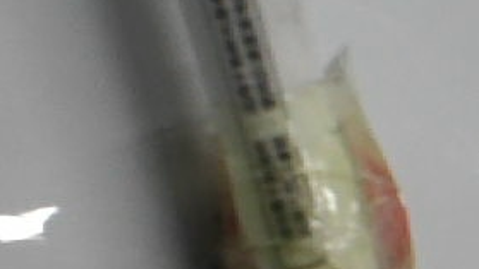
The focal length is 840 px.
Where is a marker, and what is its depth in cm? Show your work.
Location: (299, 199)
Edge pixels: (254, 259), (370, 227)
Span in the image = √((370 - 254)² + (259 - 227)²) = 120 px
Actual span ≈ 1.6 cm
Depth = focal length · actual span / span in the image = 840 · 1.6 / 120 = 11.2 cm
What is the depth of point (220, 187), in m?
0.130
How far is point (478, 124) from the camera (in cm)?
15.1
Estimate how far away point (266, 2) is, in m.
0.113
